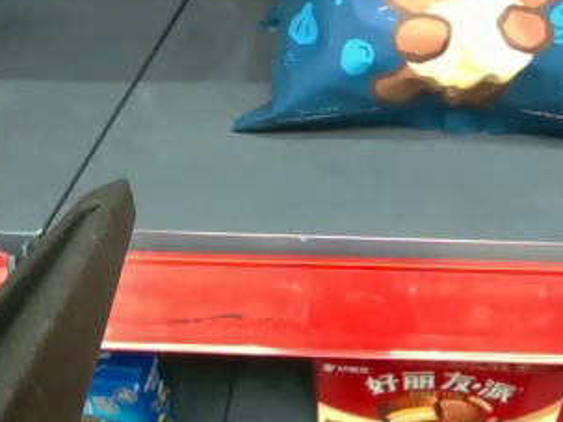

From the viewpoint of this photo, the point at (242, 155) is 29.6 centimetres away.
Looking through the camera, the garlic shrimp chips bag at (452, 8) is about 27.7 centimetres away.
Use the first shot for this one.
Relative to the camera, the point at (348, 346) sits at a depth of 24.9 centimetres.
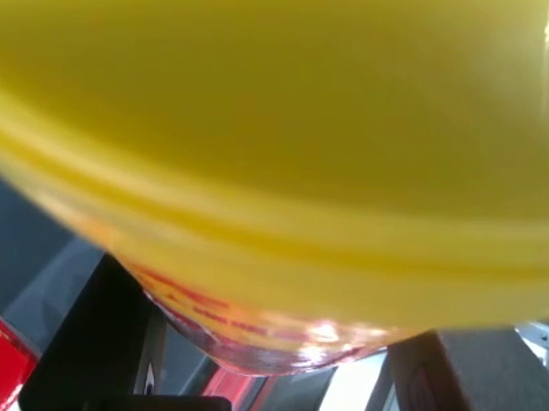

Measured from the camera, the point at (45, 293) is 30.1 centimetres away.
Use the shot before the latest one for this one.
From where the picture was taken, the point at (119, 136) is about 31.3 centimetres away.
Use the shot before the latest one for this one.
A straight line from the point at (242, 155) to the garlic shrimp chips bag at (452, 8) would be 12.0 centimetres long.
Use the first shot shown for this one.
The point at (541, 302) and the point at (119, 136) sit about 21.3 centimetres from each other.
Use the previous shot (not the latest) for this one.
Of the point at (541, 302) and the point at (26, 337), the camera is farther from the point at (541, 302).
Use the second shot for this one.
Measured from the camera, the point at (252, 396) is 30.7 centimetres away.
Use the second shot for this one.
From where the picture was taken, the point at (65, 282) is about 30.8 centimetres away.
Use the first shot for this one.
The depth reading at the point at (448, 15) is 27.7 centimetres.
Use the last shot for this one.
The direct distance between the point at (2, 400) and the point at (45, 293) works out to 16.4 centimetres.
